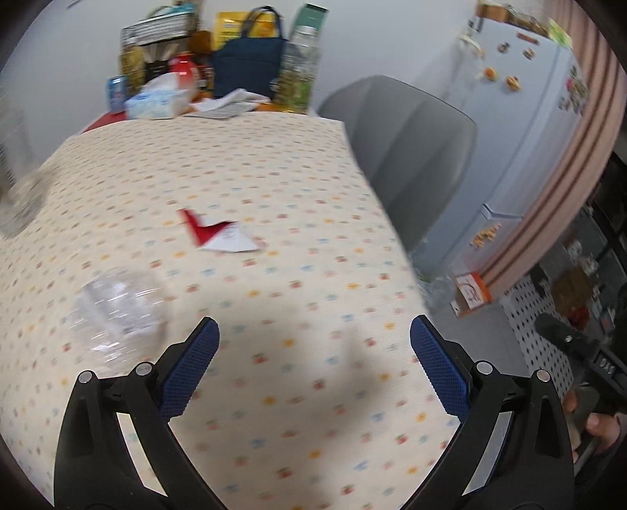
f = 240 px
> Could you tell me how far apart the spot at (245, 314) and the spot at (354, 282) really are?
approximately 105 millimetres
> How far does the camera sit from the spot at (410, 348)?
approximately 189 millimetres
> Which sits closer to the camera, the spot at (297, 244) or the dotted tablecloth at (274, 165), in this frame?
the spot at (297, 244)
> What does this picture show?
It shows a gripper held over a speckled dining table in a home, with a grey chair and a fridge nearby.
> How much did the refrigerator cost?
The photo can't show what the refrigerator cost.
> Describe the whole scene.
A table with a pale, colorfully speckled covering fills most of the view, with a crumpled clear plastic item and a small red and white piece lying on it. Assorted items, including a dark bag and a blue can, are gathered at the far end, and a grey chair stands beside the table. A fridge with magnets and a striped curtain are on the right, and two black gripper fingers with blue pads reach in from the bottom.
